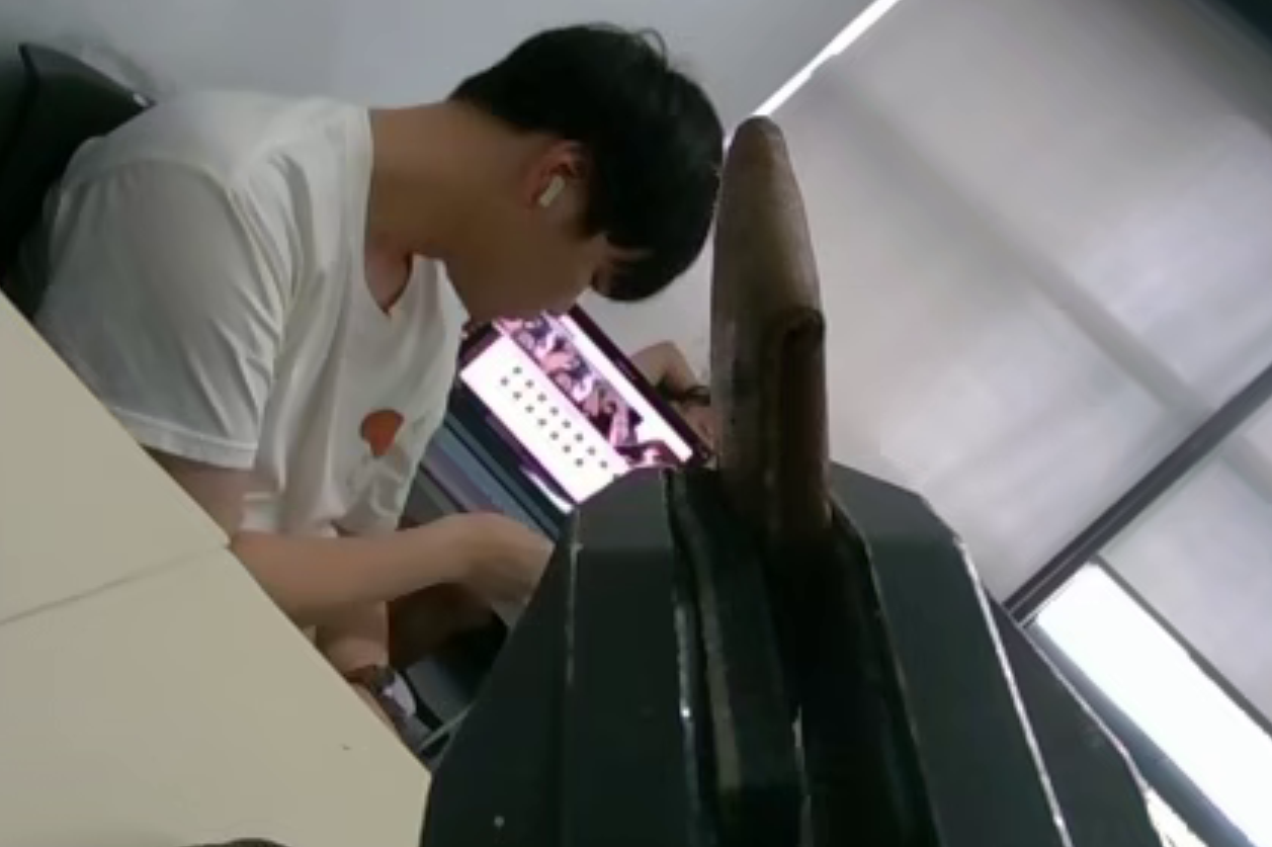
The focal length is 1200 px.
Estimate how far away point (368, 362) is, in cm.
96.1
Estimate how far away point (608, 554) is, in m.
0.07
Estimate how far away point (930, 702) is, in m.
0.06
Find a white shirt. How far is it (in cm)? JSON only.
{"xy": [210, 305], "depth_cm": 76.1}
